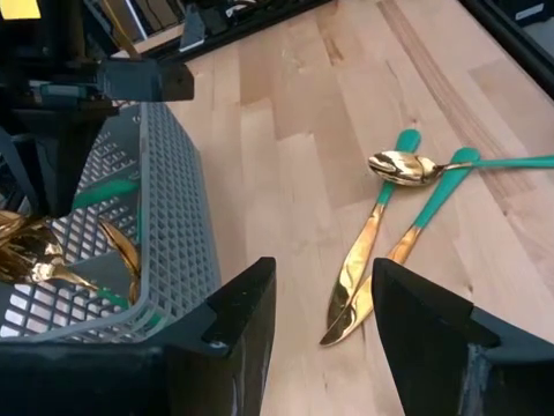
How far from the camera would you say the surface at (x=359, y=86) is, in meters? I'd estimate 0.483 m.
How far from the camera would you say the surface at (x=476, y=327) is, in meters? I'd estimate 0.063 m.
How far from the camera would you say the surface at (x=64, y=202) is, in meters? I'd estimate 0.241 m.
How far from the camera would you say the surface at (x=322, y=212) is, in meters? I'd estimate 0.383 m.
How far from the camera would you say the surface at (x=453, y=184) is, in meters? I'd estimate 0.343 m.
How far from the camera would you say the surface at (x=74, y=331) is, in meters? I'd estimate 0.209 m.
